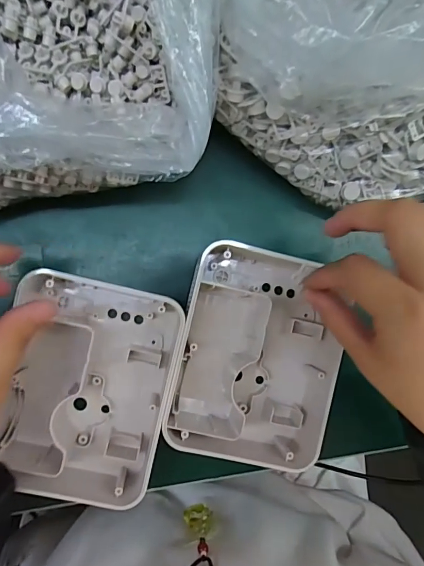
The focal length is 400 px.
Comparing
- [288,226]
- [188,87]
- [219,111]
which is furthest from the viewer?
[288,226]

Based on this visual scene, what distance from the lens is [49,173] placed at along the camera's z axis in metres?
0.216

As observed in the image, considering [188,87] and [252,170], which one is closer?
[188,87]

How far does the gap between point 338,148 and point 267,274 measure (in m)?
0.091

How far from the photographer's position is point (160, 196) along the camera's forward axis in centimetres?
27.9

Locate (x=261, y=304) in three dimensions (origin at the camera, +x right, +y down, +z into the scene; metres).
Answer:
(0.034, 0.015, 0.283)

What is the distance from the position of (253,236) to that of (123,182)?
9.6 cm

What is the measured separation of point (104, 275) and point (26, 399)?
3.73 inches

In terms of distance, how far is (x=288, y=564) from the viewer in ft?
0.631

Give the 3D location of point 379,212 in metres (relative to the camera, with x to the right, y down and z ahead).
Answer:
(0.078, -0.032, 0.190)

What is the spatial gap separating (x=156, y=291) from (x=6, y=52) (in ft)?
0.518

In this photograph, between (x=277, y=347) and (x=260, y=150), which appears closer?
(x=260, y=150)

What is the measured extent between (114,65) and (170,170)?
6.1cm

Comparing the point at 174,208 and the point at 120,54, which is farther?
the point at 174,208

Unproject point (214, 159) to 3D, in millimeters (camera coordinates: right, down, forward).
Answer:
(2, -86, 284)

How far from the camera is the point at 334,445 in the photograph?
313 millimetres

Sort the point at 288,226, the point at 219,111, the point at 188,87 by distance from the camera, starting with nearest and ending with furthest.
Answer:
1. the point at 188,87
2. the point at 219,111
3. the point at 288,226

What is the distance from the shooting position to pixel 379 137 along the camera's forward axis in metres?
0.238

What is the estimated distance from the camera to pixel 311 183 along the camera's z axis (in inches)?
10.37

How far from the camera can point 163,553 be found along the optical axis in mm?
216

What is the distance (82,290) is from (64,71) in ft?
0.416

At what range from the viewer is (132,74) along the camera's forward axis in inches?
8.37

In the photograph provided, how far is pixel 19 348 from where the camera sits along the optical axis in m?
0.190
